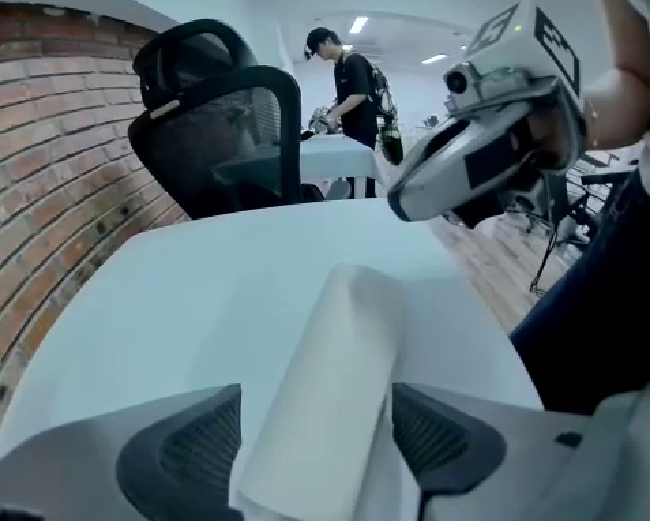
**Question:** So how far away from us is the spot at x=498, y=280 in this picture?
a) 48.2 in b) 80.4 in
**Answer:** a) 48.2 in

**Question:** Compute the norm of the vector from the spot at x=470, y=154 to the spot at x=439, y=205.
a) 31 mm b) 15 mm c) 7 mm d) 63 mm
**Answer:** a) 31 mm

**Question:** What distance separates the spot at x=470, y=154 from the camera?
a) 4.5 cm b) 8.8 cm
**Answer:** b) 8.8 cm

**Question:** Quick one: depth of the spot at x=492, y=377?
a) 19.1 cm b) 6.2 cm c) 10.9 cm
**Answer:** c) 10.9 cm

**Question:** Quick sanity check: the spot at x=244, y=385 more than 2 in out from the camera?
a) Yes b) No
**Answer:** a) Yes

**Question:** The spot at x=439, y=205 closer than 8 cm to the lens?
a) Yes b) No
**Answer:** b) No

